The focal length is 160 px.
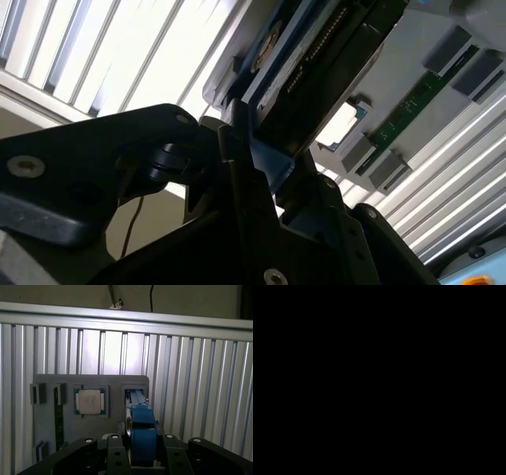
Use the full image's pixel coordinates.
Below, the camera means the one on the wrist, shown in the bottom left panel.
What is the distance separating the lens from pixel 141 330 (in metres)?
0.274

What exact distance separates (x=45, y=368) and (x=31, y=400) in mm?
61

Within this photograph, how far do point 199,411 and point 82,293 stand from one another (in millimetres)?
1065

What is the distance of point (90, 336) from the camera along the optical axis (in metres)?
0.275

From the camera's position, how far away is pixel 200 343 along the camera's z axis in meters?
0.278

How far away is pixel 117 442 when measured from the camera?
0.347ft

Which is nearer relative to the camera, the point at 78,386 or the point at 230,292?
the point at 78,386

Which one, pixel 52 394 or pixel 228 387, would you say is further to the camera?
pixel 228 387

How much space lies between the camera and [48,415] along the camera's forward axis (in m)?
0.282

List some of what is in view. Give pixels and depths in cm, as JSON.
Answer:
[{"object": "blue carrier", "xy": [141, 437], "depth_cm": 12.6}, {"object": "green memory stick", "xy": [58, 419], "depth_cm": 26.9}]

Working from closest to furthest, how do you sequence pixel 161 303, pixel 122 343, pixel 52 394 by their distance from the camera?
pixel 52 394, pixel 122 343, pixel 161 303

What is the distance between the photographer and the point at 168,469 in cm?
8.0

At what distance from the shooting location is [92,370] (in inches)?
11.03

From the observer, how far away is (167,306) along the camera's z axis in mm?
1033

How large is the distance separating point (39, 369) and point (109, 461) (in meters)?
0.255

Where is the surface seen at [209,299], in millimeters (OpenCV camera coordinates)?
(552, -554, 1035)

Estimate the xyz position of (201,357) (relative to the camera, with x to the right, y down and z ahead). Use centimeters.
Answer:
(13.5, -4.4, 28.0)

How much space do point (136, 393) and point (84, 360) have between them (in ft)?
0.403
